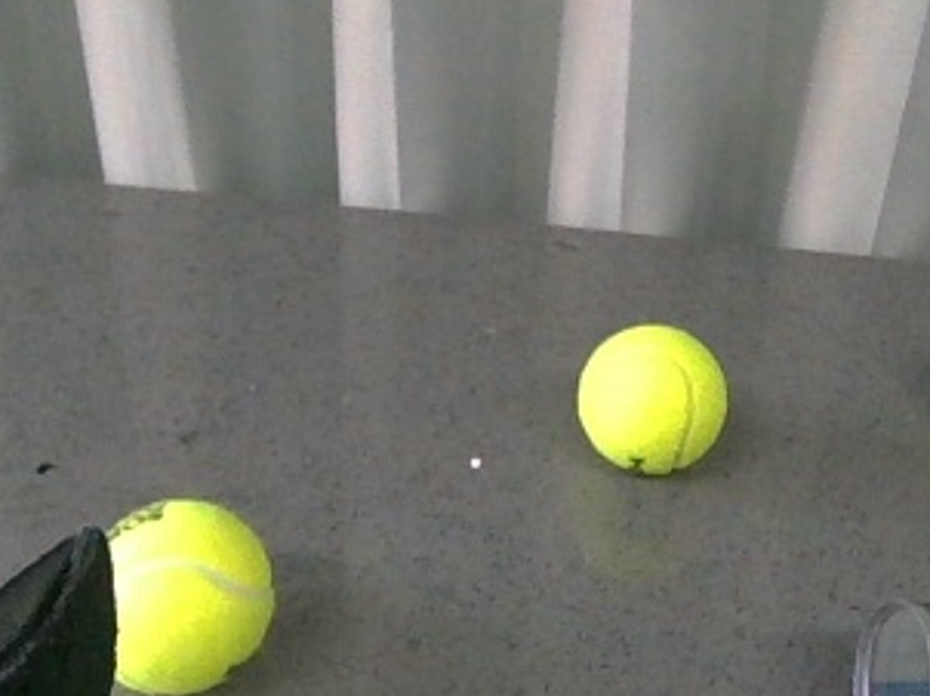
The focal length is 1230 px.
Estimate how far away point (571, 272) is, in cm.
72.6
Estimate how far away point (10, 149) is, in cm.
81.6
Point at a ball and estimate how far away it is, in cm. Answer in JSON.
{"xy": [651, 386], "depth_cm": 52.9}
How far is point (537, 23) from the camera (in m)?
0.70
